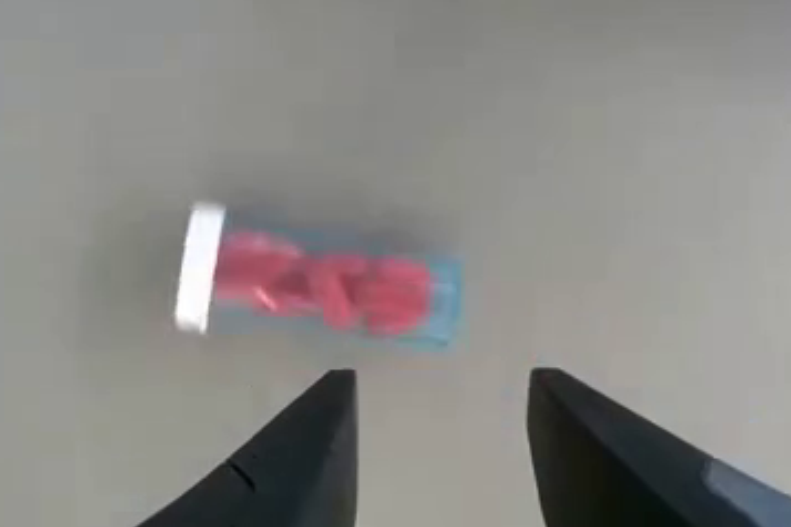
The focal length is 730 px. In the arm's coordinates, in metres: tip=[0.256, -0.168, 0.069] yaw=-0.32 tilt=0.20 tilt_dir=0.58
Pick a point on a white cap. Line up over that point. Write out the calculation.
White cap: pixel (200, 269)
Spot straight below the gripper: (387, 304)
Error right in the image: about -0.046 m
Error up in the image: about 0.010 m
Image right, in the arm's axes = (cos(yaw), sin(yaw)) = (cos(-0.32), sin(-0.32)) = (0.949, -0.315)
Image up, in the arm's axes = (-sin(yaw), cos(yaw)) = (0.315, 0.949)
Move = error right * image right + error up * image up = -0.046 * (0.949, -0.315) + 0.010 * (0.315, 0.949) = (-0.041, 0.024) m
New position = tip + move = (0.256, -0.168) + (-0.041, 0.024) = (0.215, -0.144) m
Distance to move = sqrt((-0.041)^2 + 0.024^2) = 0.048 m
Lined up already (within 0.02 m)? 0.048 >= 0.02, so no
